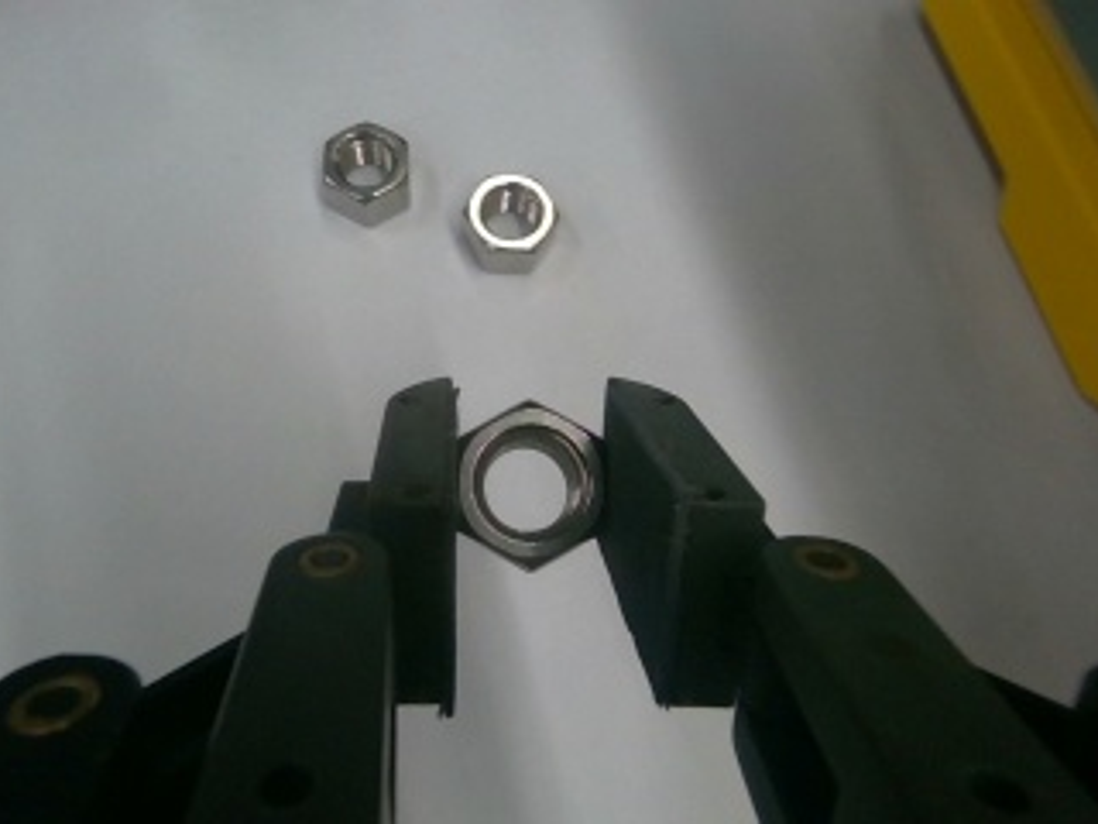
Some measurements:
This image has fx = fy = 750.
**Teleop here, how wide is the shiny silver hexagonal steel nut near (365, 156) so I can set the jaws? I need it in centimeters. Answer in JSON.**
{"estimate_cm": 2.0}

